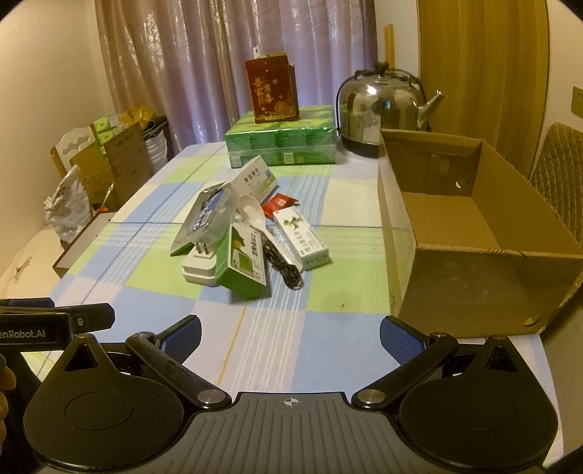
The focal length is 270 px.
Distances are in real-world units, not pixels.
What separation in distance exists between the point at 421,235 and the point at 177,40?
62.35 inches

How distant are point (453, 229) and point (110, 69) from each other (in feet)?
6.639

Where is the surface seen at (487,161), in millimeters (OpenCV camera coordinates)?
(340, -158, 358)

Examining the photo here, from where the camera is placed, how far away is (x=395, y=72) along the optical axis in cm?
51.5

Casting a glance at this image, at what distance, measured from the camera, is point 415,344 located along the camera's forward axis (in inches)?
3.49

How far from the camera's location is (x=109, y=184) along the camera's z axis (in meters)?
1.026

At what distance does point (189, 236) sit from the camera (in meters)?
0.352

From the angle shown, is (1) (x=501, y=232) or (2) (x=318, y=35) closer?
(1) (x=501, y=232)

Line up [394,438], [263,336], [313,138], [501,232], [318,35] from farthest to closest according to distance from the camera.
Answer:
[318,35] > [313,138] > [501,232] > [263,336] > [394,438]

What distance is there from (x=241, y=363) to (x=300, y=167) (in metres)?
0.450

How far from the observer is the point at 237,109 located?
135.2 centimetres

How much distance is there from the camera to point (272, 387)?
0.239 m

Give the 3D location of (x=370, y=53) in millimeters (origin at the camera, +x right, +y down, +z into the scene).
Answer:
(415, -1016, 1074)

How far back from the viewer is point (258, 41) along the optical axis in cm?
110.4

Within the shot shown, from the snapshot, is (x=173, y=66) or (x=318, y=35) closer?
(x=318, y=35)

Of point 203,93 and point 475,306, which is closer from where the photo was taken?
point 475,306

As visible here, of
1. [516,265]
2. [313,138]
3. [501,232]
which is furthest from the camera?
[313,138]

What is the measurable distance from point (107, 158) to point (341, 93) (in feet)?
3.300

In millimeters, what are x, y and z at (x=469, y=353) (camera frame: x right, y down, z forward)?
(59, 33, 71)

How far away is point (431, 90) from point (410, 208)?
0.424 metres

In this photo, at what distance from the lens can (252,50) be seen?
1136 millimetres

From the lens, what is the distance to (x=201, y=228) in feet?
1.097

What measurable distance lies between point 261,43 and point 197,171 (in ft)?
3.303
